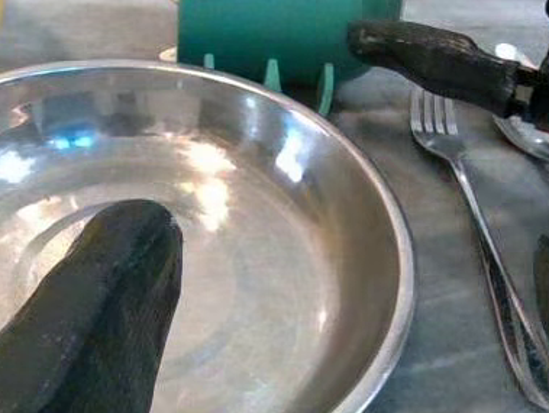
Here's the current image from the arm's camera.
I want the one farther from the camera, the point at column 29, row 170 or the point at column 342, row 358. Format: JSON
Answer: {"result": "point at column 29, row 170"}
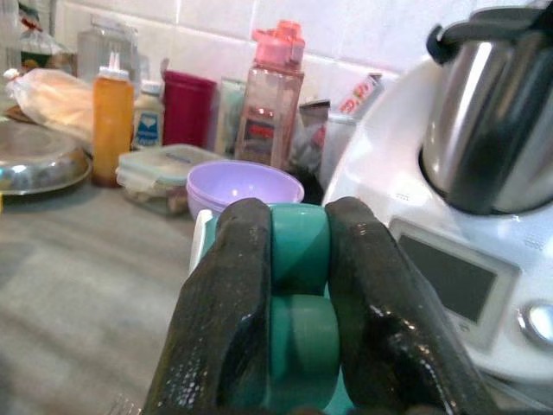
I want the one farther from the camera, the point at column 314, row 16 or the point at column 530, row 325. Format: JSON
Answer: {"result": "point at column 314, row 16"}
